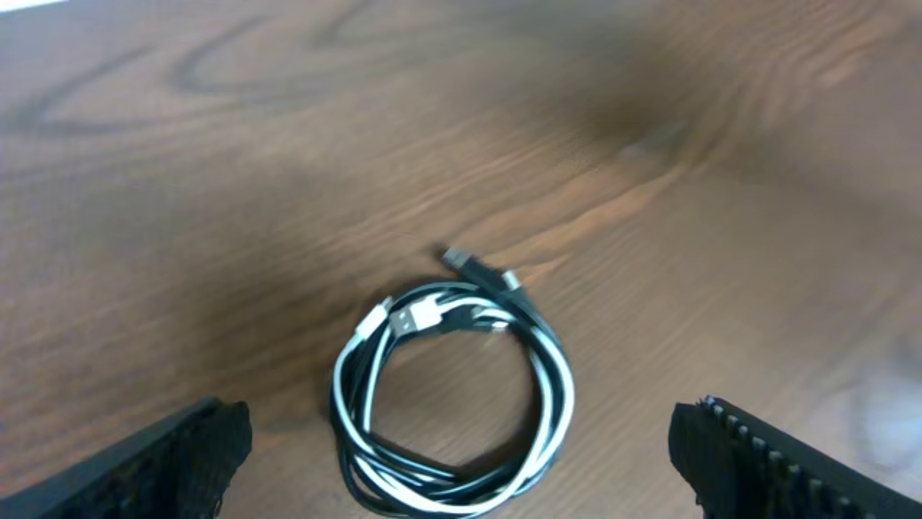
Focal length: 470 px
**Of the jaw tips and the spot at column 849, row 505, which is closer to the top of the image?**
The jaw tips are closer to the top edge than the spot at column 849, row 505.

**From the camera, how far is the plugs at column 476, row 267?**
I'd say 268mm.

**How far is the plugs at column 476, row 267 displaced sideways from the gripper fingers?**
From here, 7mm to the right.

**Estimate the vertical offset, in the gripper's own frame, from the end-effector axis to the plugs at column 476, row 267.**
Move 49mm down.

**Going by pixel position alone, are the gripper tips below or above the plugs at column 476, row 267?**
In the 2D image, the gripper tips are below the plugs at column 476, row 267.

